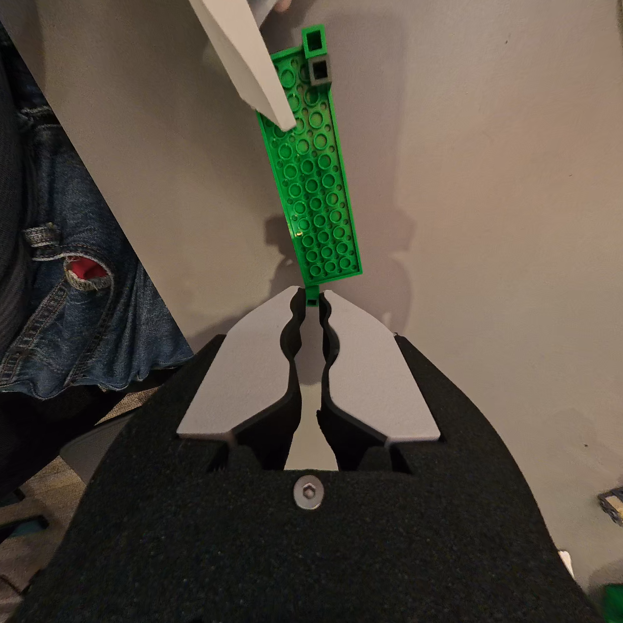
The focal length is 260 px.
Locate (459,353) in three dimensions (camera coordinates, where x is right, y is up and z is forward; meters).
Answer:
(0.109, -0.031, 0.193)

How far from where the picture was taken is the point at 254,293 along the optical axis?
0.632 ft

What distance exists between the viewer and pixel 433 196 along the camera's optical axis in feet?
0.533

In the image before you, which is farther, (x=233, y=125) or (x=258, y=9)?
(x=233, y=125)

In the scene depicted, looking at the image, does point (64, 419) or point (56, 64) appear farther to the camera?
point (64, 419)

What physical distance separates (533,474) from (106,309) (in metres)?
0.400

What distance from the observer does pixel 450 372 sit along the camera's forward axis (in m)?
0.198

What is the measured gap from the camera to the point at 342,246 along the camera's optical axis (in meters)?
0.136

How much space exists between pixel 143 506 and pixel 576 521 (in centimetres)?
35.5

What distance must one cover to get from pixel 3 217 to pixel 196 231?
0.375 ft

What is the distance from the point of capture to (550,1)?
0.429 feet

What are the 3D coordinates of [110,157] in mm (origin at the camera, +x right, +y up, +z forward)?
(-132, 101, 171)

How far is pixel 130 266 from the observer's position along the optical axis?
0.821 feet

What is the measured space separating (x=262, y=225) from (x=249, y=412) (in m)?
0.139

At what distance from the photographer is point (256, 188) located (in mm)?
170

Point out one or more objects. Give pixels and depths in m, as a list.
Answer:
- pale bench [472,168]: 0.156 m

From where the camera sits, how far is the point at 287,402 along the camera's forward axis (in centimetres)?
7.1

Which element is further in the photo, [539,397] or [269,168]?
[539,397]
